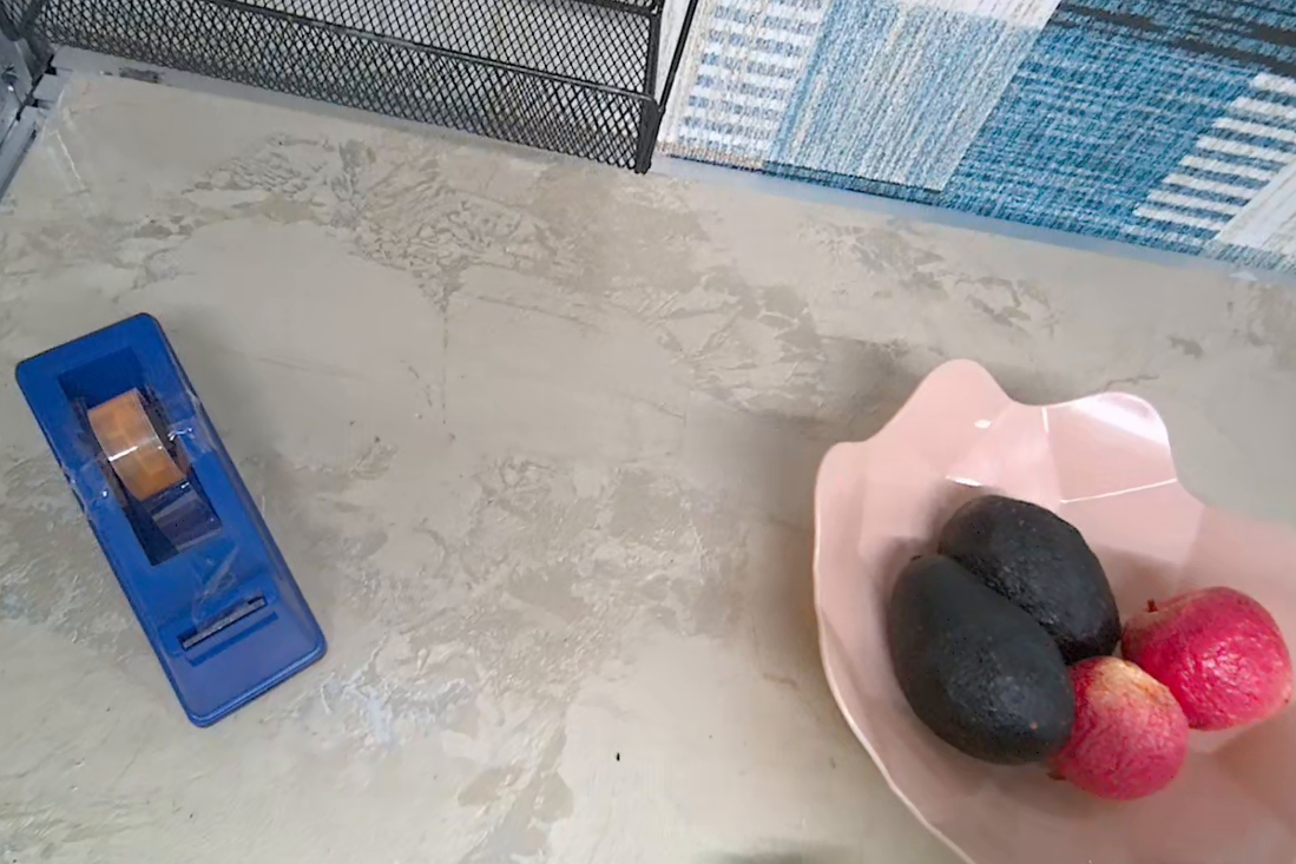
[request] Putting the blue tape dispenser located at 156,483 and the avocado located at 981,670 in a lunchbox without changing their sideways order in the image, on which side does the blue tape dispenser located at 156,483 end up: left or right?
[reply] left
[request] If this photo were rotated 90 degrees counterclockwise, would the blue tape dispenser located at 156,483 end up above or below the avocado located at 981,670?
[reply] below
[request] Turned upside down by a half turn, would the image show the red apple located at 1202,640 in its right half?
[reply] no
[request] Using top-left origin pixel coordinates, which of the blue tape dispenser located at 156,483 or the avocado located at 981,670 has the maximum vertical coordinate?
[reply] the avocado
[request] If the photo were mistakenly rotated 180 degrees and then flipped top-to-bottom, which side of centre would the red apple located at 1202,640 be on, right or left?
[reply] left
[request] After mirroring the image top-to-bottom, which would appear higher, the blue tape dispenser located at 156,483 or the red apple located at 1202,640?
[reply] the red apple
